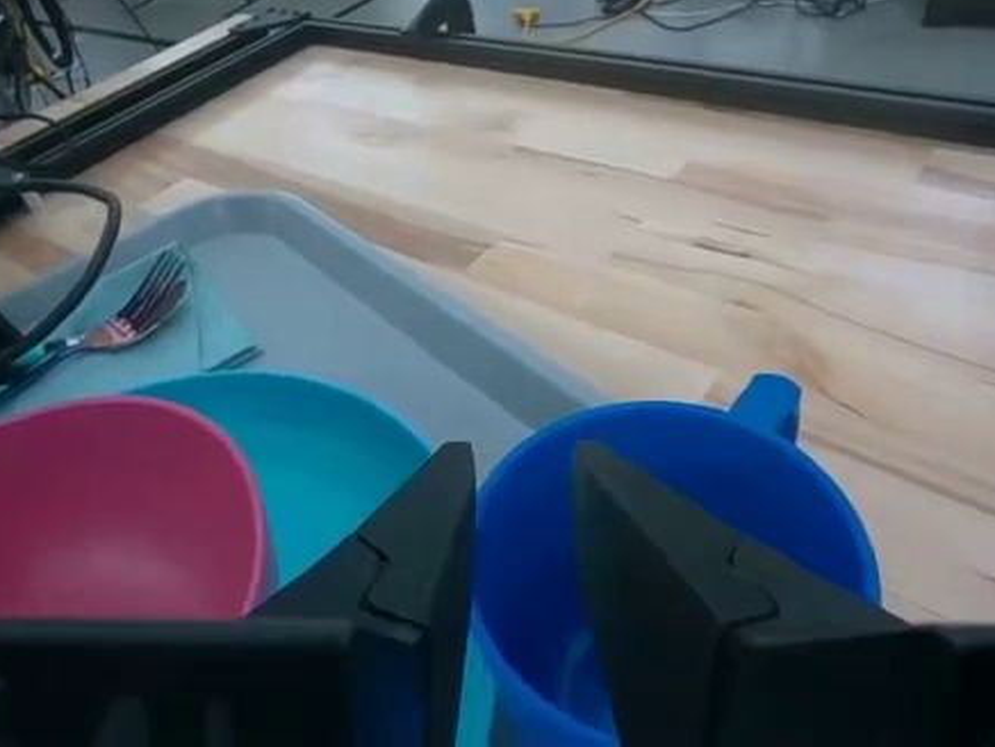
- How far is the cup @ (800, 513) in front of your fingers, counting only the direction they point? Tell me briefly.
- Roughly 2.0 inches ahead of the tips.
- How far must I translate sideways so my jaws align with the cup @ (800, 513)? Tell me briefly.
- Close to 2.8 inches to the right.
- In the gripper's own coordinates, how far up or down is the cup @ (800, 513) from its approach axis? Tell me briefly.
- The cup @ (800, 513) is 1.6 inches down.
